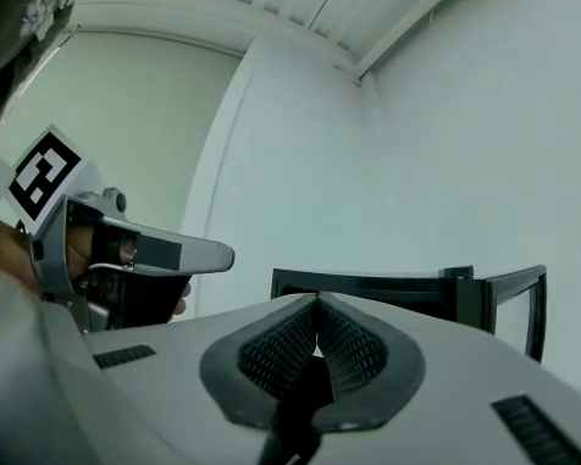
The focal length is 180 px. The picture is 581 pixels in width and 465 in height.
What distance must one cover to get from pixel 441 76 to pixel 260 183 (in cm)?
127.4

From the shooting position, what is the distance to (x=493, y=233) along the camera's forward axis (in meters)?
0.505

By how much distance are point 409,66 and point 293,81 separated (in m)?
0.884

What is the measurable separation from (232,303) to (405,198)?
1.030m

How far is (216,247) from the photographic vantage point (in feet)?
0.471

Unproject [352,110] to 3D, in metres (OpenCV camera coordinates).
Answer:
(0.462, -0.954, 1.199)

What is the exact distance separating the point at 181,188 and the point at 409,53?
1839mm

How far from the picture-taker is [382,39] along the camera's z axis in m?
0.862

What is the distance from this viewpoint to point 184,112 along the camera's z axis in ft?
3.054

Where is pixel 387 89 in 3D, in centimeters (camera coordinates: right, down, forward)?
(71.6, -108.8, 103.2)

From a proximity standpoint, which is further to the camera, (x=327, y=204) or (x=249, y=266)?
(x=327, y=204)

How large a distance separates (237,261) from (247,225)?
0.160 m

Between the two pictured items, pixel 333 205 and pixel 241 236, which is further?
pixel 333 205

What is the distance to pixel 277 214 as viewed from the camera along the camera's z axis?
873mm

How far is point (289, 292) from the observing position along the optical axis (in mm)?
386

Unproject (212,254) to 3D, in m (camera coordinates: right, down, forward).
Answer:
(-0.059, 0.017, 0.141)

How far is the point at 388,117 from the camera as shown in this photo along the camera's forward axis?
103.3cm

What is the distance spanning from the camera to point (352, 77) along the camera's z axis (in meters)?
1.272

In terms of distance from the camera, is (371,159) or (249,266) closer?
(249,266)

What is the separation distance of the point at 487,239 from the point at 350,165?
87.1 centimetres

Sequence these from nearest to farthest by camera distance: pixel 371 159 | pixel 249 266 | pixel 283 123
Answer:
pixel 249 266 → pixel 283 123 → pixel 371 159

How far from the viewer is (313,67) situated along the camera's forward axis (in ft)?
3.700

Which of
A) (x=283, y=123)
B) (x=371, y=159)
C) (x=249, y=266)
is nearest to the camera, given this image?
(x=249, y=266)
